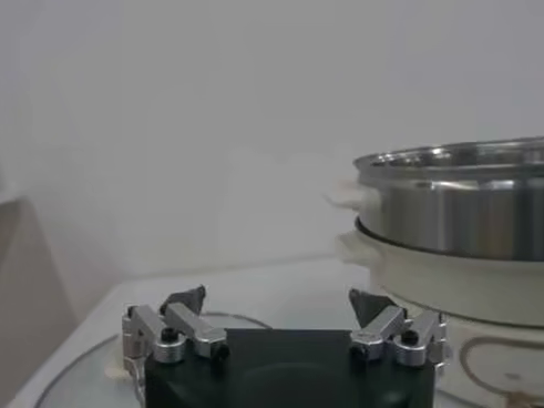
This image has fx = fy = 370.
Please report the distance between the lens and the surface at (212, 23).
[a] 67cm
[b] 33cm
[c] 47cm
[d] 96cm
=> a
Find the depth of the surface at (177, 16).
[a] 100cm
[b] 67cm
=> b
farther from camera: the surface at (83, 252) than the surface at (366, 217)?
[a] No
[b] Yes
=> b
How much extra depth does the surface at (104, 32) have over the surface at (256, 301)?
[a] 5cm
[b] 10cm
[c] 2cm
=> b
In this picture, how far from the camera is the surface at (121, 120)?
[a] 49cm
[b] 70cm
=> b
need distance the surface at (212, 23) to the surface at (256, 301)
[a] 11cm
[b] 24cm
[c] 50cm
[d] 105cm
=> c
